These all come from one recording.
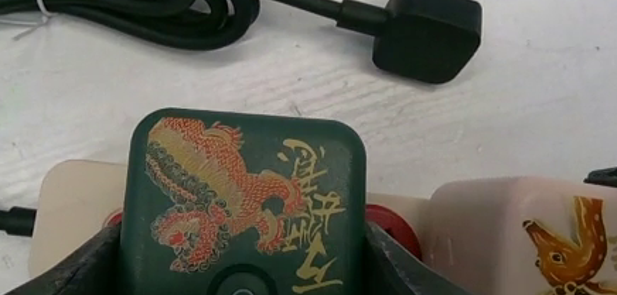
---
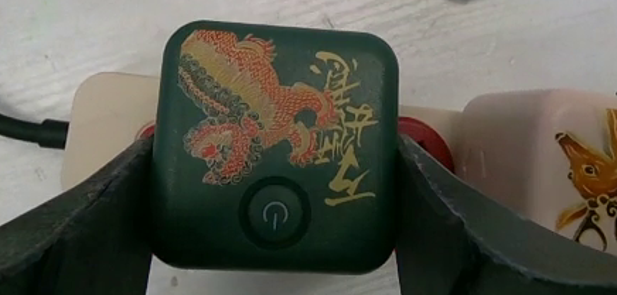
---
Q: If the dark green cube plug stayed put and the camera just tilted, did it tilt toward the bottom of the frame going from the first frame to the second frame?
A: yes
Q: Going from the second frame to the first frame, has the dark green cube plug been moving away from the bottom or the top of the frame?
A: the top
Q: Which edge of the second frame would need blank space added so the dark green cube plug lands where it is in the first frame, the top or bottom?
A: top
